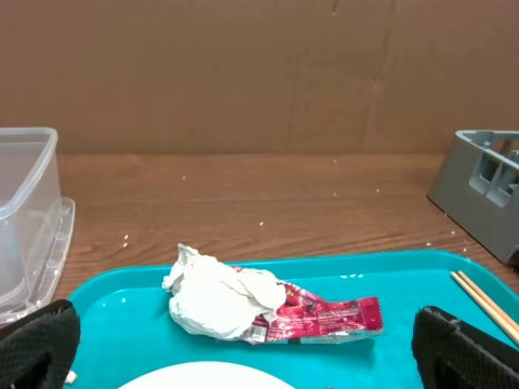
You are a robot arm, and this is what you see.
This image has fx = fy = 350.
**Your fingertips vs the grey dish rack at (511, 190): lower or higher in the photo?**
lower

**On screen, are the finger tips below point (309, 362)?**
no

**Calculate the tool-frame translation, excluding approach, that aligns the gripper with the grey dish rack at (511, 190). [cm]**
right: 31.0, then down: 10.2

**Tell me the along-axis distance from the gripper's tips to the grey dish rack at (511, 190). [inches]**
11.8

